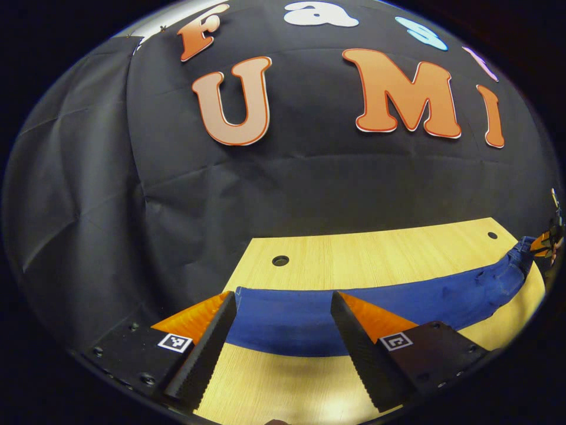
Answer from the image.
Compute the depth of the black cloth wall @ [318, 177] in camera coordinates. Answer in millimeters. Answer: The black cloth wall @ [318, 177] sits about 409 millimeters away.
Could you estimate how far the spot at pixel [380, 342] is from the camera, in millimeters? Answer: I'd estimate 60 millimeters.
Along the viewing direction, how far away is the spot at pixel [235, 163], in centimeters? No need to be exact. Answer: Roughly 43 centimeters.
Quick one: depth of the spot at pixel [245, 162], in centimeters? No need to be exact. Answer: 42 centimeters, roughly.
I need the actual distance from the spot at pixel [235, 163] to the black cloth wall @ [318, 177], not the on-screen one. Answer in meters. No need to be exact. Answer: I get 0.20 meters.
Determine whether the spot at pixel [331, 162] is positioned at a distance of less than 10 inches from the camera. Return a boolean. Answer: false
